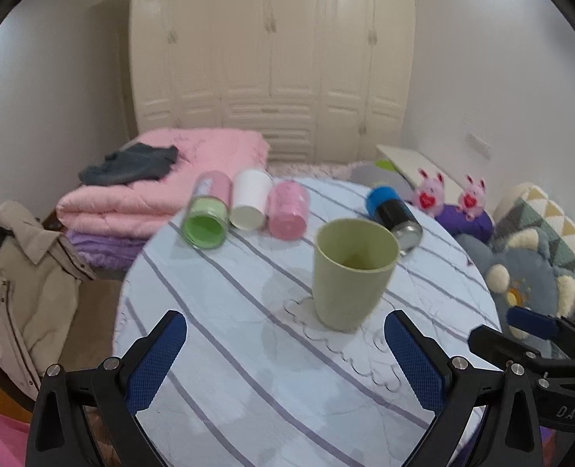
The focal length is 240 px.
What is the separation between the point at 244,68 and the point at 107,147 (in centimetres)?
224.6

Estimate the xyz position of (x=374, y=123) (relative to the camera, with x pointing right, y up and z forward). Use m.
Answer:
(0.756, 0.959, 1.841)

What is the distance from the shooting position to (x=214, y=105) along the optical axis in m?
1.70

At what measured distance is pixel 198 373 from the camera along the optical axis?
7.57 inches

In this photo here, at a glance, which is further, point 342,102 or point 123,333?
point 342,102

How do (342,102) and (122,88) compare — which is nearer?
(342,102)

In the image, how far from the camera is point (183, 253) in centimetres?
32.6

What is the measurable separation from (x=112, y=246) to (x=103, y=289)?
1.079ft

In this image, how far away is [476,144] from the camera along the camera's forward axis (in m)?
1.01

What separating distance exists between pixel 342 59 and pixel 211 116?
1158mm

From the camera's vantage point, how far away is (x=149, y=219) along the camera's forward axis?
798 mm

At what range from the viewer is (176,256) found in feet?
1.05

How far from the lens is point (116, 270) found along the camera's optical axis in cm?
87.8

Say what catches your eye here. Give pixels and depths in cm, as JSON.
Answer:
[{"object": "white cup", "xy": [250, 205], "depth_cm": 34.0}, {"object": "striped white cloth", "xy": [250, 376], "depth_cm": 19.6}, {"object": "blue-capped black can", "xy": [394, 217], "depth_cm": 32.9}, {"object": "green-lined pink cup", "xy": [207, 217], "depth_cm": 31.8}, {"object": "pale green cup", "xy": [351, 275], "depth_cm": 18.2}]

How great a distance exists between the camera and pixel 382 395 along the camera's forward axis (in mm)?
180

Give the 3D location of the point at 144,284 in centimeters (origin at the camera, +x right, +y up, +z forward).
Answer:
(-19.0, -6.7, 27.5)

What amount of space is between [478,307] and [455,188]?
1.23 metres

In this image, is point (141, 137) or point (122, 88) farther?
point (122, 88)
